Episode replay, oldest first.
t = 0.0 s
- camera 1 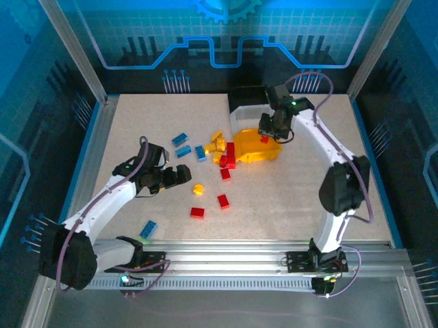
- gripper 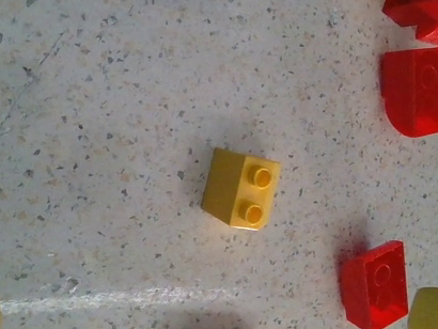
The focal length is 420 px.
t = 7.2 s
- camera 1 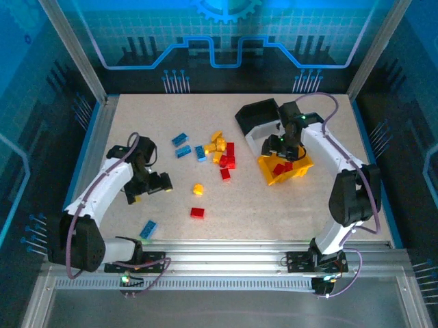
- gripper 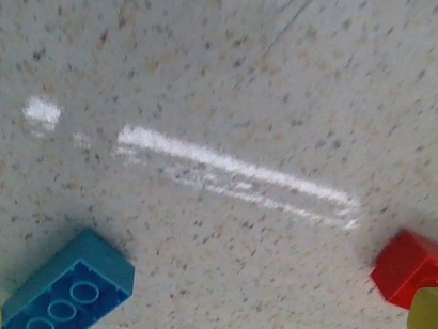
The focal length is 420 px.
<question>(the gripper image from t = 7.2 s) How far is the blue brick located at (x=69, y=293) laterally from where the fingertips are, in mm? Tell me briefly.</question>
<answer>I'd say 60 mm to the left.</answer>
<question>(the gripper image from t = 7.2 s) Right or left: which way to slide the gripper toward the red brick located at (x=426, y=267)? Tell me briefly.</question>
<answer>I'd say right.</answer>
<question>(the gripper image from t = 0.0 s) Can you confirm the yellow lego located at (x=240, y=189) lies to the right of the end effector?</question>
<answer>Yes.</answer>
